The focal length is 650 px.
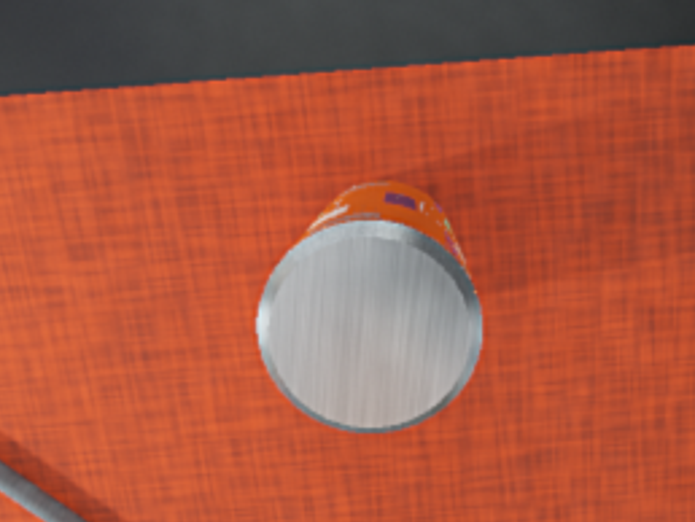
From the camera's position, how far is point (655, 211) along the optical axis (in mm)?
289

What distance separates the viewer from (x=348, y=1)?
284 millimetres

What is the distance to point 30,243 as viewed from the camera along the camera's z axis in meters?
0.321

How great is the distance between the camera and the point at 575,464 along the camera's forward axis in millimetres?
321

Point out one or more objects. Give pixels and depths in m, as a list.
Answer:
- can (373, 313): 0.186 m
- pen (41, 504): 0.341 m

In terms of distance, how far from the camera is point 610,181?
289 millimetres

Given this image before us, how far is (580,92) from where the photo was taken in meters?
0.281
